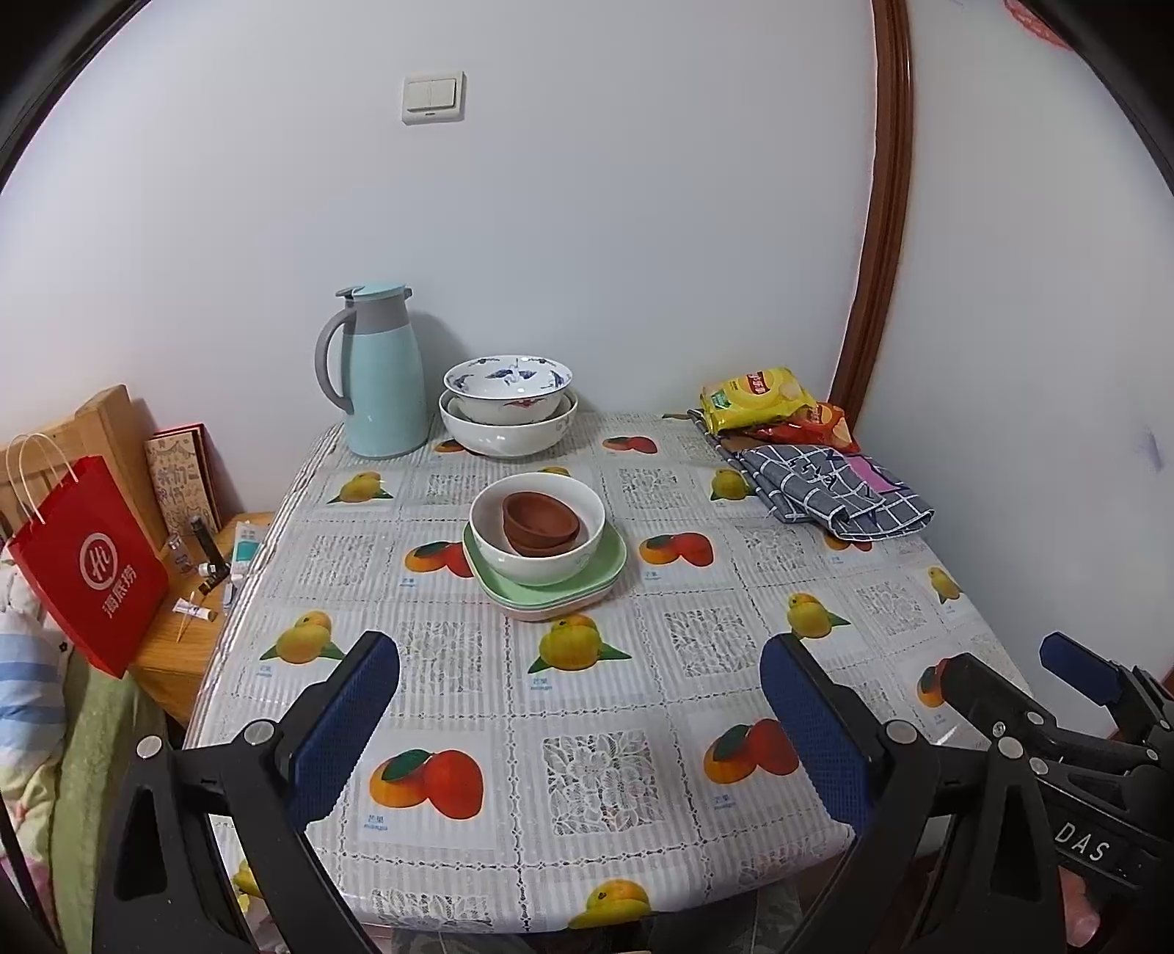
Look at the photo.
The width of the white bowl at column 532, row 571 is 5 inches.
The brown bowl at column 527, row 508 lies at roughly 17 inches from the camera.
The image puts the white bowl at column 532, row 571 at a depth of 15 inches.
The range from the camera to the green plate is 16 inches.
